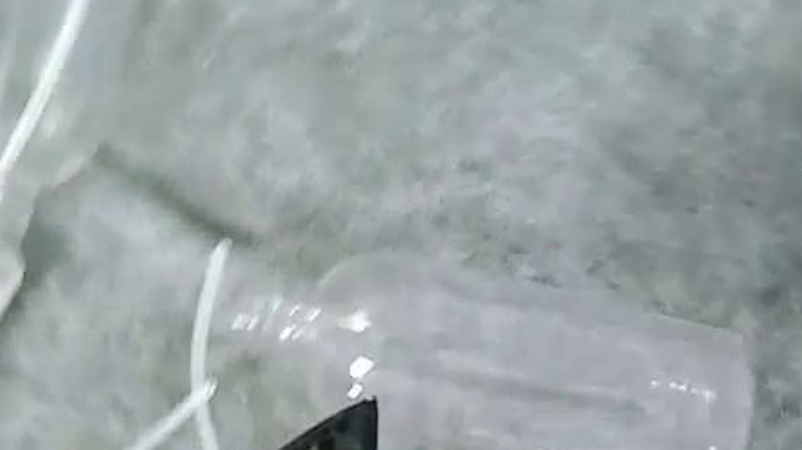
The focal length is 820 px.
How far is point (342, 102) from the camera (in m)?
0.19
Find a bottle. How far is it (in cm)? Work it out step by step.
Position in the image: (586, 383)
Edge pixels: (214, 315), (747, 422)
Span in the image = sqrt((747 - 214)^2 + (422 - 315)^2) = 544 px
True span: about 13.9 cm
Depth = focal length * true span / span in the image = 820 * 13.9 / 544 = 21.0 cm
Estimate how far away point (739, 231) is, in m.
0.20
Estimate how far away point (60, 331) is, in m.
0.20
